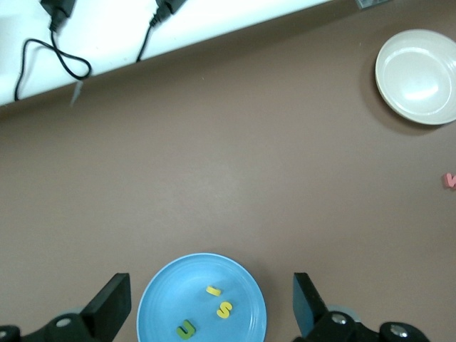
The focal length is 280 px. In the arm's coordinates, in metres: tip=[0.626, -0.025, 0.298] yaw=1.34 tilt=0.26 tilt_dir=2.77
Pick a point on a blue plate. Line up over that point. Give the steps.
Blue plate: at (176, 297)
Spot straight below the gripper: (218, 242)
Error right in the image ≈ -0.070 m
Error up in the image ≈ -0.084 m
Image right, in the arm's axes = (cos(yaw), sin(yaw)) = (cos(1.34), sin(1.34)) = (0.229, 0.973)
Image up, in the arm's axes = (-sin(yaw), cos(yaw)) = (-0.973, 0.229)
Move = error right × image right + error up × image up = -0.070 × (0.229, 0.973) + (-0.084) × (-0.973, 0.229) = (0.066, -0.087) m
Goal = tip + move = (0.626, -0.025) + (0.066, -0.087) = (0.692, -0.112) m
Length of the move = √(0.066² + (-0.087)²) = 0.109 m
Lined up before moving (within 0.02 m)? 0.109 ≥ 0.02, so no
